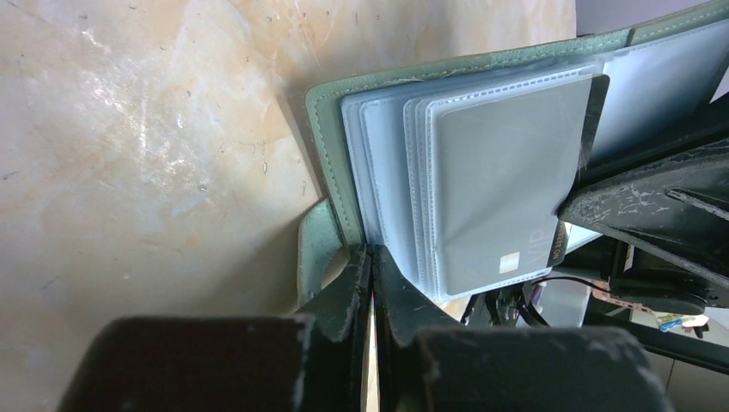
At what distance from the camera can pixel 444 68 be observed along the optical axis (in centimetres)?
11.0

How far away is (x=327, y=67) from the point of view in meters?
0.128

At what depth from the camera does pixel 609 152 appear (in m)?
0.135

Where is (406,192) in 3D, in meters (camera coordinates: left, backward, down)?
(-0.013, -0.133, -0.005)

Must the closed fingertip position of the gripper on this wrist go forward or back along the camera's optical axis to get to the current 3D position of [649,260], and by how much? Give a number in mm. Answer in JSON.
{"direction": "forward", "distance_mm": 108}

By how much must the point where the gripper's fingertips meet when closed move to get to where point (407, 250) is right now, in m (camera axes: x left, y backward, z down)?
(-0.015, 0.000, -0.002)

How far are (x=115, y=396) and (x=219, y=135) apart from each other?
0.268 feet

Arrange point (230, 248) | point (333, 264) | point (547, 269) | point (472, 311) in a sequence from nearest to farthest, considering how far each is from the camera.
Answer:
point (230, 248) → point (333, 264) → point (547, 269) → point (472, 311)

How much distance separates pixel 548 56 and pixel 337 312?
0.313 feet

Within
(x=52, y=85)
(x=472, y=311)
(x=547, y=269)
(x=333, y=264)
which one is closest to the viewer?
(x=52, y=85)

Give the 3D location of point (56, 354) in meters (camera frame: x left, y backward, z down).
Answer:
(0.067, -0.078, 0.032)

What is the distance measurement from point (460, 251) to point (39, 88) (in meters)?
0.130

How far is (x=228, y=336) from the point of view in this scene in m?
0.032

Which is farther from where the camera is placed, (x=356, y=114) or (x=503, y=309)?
(x=503, y=309)

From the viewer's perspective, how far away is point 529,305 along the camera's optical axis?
0.336m

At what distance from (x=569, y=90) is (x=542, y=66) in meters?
0.011

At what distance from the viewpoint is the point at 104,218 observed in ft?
0.268

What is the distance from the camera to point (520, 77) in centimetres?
10.7

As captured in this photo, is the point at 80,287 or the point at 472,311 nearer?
the point at 80,287

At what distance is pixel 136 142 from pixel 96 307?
3.8 centimetres

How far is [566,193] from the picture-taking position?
134mm

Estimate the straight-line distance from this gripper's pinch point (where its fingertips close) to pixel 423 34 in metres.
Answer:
0.105

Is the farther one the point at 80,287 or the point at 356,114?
the point at 356,114

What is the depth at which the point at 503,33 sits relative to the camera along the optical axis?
0.248 meters

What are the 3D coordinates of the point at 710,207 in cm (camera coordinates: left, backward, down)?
(-11.9, -12.8, 0.0)

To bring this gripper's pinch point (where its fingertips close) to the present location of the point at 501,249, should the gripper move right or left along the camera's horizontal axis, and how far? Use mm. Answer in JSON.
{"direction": "right", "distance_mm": 52}
